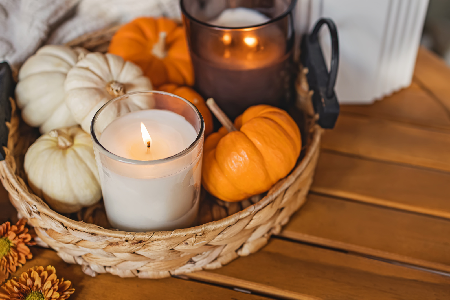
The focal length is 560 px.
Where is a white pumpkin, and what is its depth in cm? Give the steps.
Pixel: (100, 84)
Endpoints: (66, 102), (138, 67)
Apparent size = sqrt((138 - 66)^2 + (102 - 67)^2) = 80 px
Physical size ≈ 6.5 cm
Distance = focal length * physical size / apparent size = 560 * 6.5 / 80 = 45.5 cm
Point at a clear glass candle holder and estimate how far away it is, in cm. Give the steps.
Pixel: (138, 166)
Endpoints: (143, 92), (154, 230)
Apparent size = sqrt((154 - 143)^2 + (230 - 92)^2) = 138 px
Physical size ≈ 9.9 cm
Distance = focal length * physical size / apparent size = 560 * 9.9 / 138 = 40.2 cm
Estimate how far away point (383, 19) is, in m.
0.543
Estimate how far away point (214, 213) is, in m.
0.459
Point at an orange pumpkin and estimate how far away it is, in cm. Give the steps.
Pixel: (251, 154)
Endpoints: (206, 189), (293, 120)
Apparent size = sqrt((293 - 206)^2 + (189 - 120)^2) = 111 px
Physical size ≈ 8.5 cm
Distance = focal length * physical size / apparent size = 560 * 8.5 / 111 = 42.9 cm
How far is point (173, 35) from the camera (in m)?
0.561
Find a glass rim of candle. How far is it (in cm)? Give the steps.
Pixel: (154, 161)
Endpoints: (90, 135), (204, 129)
Apparent size = sqrt((204 - 90)^2 + (135 - 129)^2) = 114 px
Physical size ≈ 7.6 cm
Distance = focal length * physical size / apparent size = 560 * 7.6 / 114 = 37.3 cm
